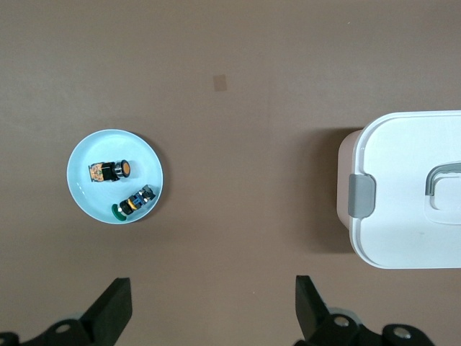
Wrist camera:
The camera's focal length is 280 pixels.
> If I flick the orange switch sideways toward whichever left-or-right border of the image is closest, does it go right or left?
left
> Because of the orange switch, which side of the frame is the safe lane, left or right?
right
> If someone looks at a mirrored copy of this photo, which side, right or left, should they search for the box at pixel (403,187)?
left
